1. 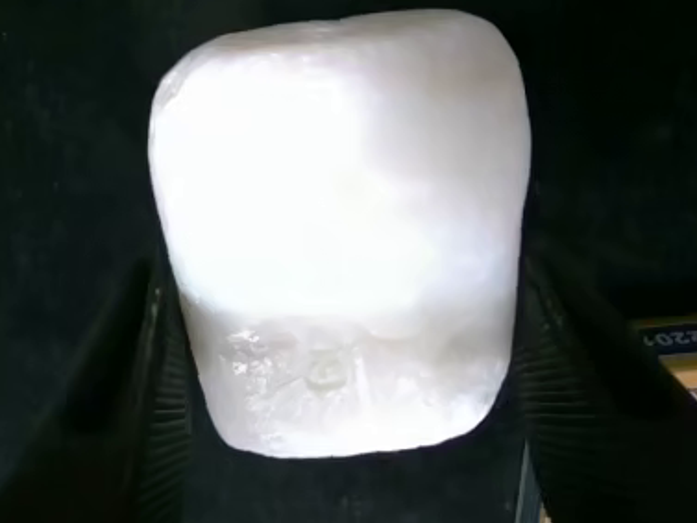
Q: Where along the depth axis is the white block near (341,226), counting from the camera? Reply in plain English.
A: Looks like 3.9in.
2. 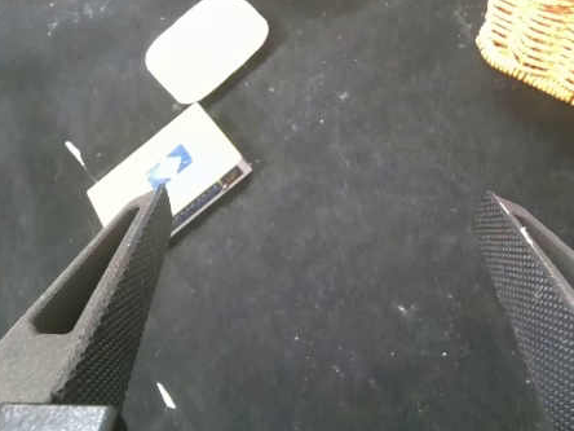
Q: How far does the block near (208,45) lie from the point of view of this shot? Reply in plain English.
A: Its depth is about 12.2in.
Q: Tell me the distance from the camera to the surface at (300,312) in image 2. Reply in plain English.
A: It's roughly 8.9in from the lens.
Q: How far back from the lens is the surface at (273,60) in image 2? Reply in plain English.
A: It's 12.0in away.
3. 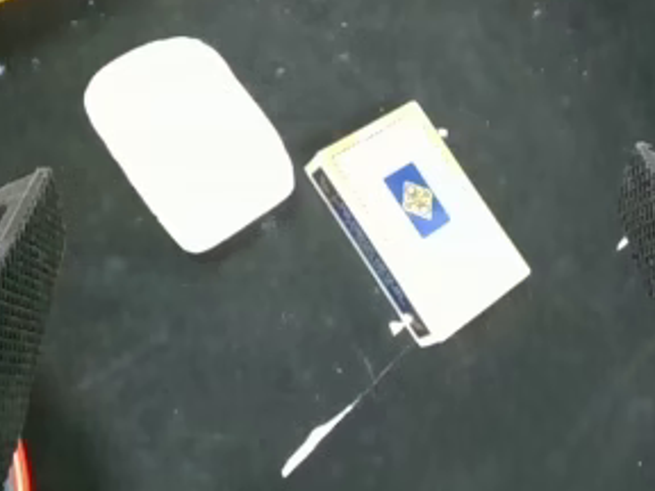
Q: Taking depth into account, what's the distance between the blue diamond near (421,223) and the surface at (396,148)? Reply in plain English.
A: Close to 1.4in.
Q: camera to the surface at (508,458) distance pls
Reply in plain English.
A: 12.9in, roughly.
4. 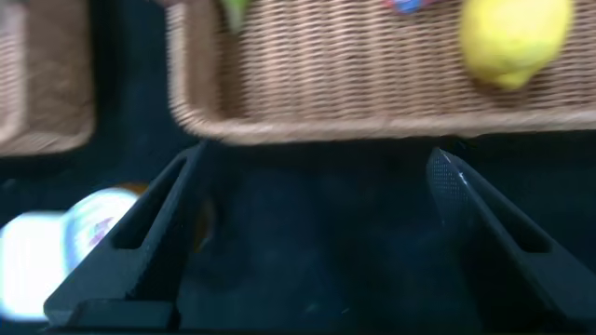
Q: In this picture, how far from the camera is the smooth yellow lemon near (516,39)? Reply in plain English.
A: 7.5in.
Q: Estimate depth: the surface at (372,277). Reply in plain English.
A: I'd estimate 9.9in.
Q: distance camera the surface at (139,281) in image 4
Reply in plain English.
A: Somewhere near 2.8in.
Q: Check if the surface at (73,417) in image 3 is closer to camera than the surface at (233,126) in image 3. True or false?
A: true
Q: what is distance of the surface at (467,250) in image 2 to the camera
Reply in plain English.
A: 8.3in.
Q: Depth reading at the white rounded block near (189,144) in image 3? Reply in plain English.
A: 11.5in, roughly.
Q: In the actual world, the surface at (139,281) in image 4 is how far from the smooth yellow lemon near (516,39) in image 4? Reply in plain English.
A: The distance is about 9.5in.
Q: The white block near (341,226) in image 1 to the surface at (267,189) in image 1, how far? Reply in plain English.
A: My estimate is 0.5in.
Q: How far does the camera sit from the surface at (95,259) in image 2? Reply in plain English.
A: Its depth is about 3.8in.
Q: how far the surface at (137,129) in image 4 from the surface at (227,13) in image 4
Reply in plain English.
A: 5.0in or so.
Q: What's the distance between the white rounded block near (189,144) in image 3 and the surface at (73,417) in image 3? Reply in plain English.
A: Estimated: 4.4in.
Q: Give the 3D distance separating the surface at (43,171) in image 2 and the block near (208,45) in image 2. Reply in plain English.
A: roughly 6.5in
